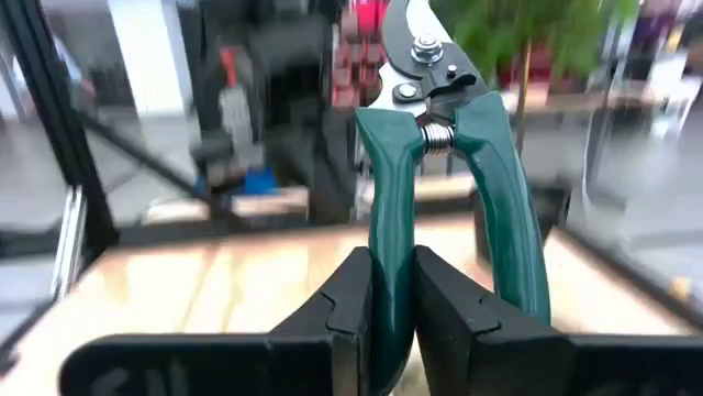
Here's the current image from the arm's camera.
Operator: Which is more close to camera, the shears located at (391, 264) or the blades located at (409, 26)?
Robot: Depth-wise, of the shears located at (391, 264) and the blades located at (409, 26), the nearer is the shears.
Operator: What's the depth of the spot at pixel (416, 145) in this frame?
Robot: The camera sees the spot at pixel (416, 145) at a depth of 0.115 metres.
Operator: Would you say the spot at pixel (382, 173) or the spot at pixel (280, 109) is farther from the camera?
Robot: In terms of distance to the camera, between the spot at pixel (382, 173) and the spot at pixel (280, 109) the larger belongs to the spot at pixel (280, 109).
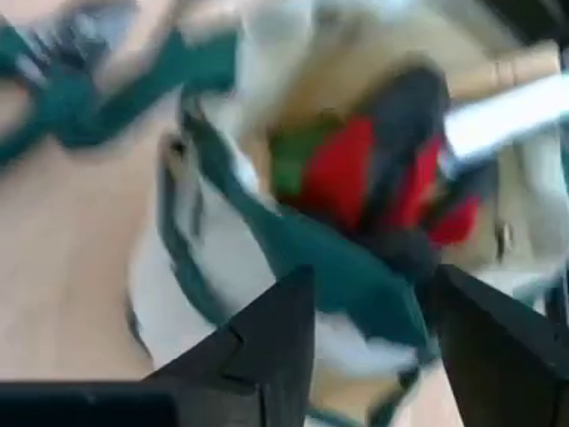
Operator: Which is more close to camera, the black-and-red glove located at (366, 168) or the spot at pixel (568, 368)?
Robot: Depth-wise, of the black-and-red glove located at (366, 168) and the spot at pixel (568, 368), the nearer is the spot at pixel (568, 368).
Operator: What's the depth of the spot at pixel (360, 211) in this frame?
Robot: The camera sees the spot at pixel (360, 211) at a depth of 0.153 metres.
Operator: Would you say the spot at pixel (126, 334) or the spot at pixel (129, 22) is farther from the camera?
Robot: In terms of distance to the camera, between the spot at pixel (126, 334) and the spot at pixel (129, 22) the larger belongs to the spot at pixel (129, 22).
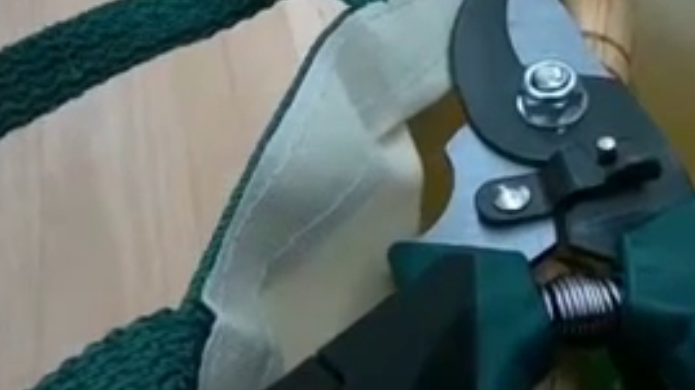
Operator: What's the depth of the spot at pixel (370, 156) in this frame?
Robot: The camera sees the spot at pixel (370, 156) at a depth of 0.127 metres.
